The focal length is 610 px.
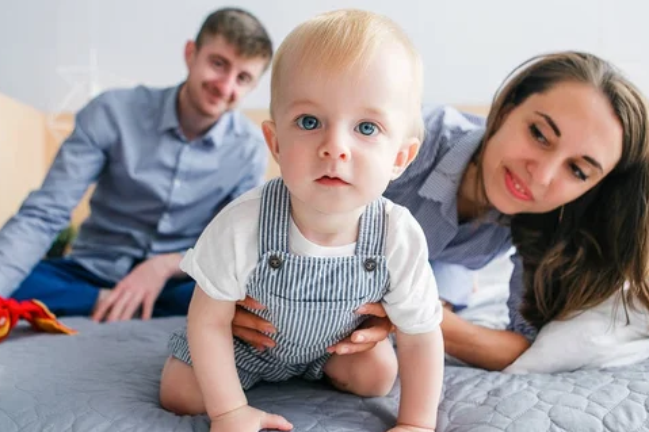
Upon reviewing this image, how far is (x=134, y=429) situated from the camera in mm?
696

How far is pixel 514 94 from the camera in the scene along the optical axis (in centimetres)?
109

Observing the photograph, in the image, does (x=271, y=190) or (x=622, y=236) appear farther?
(x=622, y=236)

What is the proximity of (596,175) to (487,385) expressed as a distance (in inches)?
15.2

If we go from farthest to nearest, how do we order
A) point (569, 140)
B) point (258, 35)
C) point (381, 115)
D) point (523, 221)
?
point (258, 35)
point (523, 221)
point (569, 140)
point (381, 115)

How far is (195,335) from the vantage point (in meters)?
0.73

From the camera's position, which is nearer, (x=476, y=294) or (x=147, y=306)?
(x=147, y=306)

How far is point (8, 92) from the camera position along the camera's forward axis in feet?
8.13

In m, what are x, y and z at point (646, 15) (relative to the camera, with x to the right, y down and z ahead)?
(1.19, -0.74, 2.24)

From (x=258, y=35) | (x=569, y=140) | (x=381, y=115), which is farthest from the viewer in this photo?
(x=258, y=35)

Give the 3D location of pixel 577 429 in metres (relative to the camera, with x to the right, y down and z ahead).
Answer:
(0.29, 0.24, 0.70)

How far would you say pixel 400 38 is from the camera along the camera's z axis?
0.67 meters

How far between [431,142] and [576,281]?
366 mm

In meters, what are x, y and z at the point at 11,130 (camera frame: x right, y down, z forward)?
(-1.16, -0.32, 2.28)

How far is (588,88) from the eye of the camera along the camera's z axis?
97cm

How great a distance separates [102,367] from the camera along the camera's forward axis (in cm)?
92

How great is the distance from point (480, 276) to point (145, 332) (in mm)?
1188

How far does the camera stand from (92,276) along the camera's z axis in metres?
1.50

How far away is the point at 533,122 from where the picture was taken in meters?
1.00

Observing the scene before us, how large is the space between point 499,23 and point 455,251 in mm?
1351

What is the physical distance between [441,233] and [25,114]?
6.01 feet

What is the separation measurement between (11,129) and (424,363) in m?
2.05
